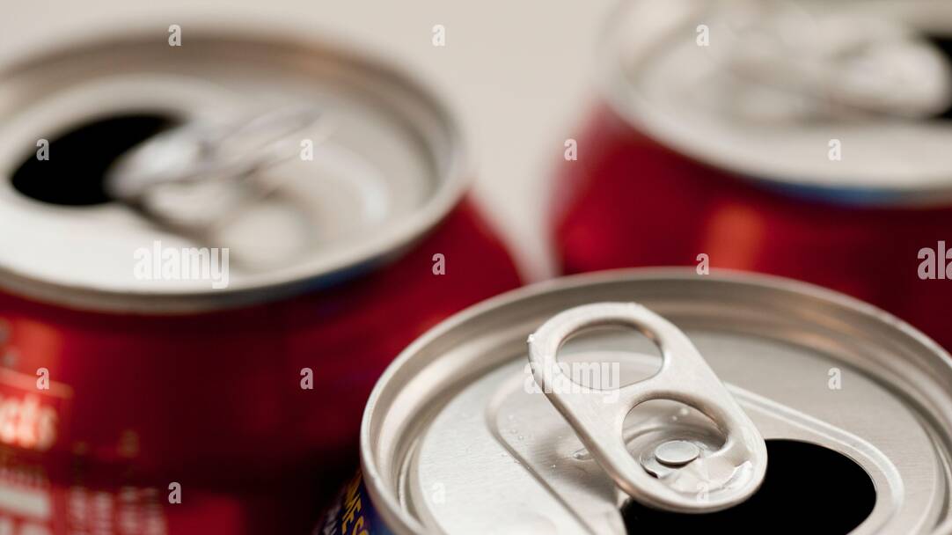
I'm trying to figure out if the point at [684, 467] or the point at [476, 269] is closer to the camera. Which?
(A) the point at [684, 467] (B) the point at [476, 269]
A
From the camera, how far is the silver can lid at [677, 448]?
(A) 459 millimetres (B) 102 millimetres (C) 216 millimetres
C
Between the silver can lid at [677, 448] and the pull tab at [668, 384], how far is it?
6 millimetres
